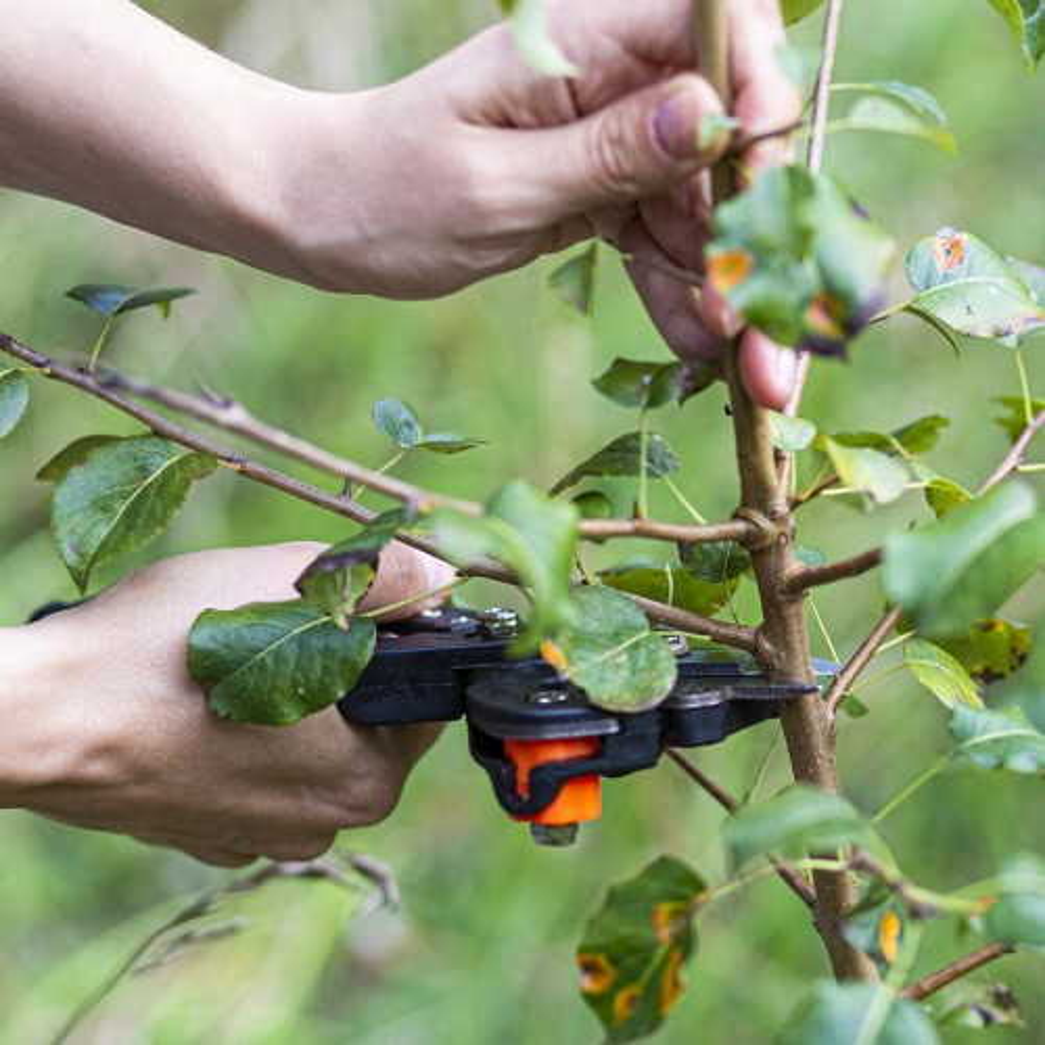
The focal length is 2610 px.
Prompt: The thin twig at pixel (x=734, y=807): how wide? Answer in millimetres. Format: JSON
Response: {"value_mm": 4}

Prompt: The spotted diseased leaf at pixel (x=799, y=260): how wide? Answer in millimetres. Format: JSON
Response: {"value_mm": 47}

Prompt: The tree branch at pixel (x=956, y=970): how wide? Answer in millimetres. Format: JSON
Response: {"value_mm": 6}

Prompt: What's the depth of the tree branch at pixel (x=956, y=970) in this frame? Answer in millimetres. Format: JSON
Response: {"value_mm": 789}

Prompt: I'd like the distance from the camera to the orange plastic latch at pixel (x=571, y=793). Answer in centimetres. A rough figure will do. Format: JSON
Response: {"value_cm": 80}

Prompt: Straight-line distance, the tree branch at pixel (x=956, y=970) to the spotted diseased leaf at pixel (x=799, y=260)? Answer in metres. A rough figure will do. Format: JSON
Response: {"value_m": 0.24}

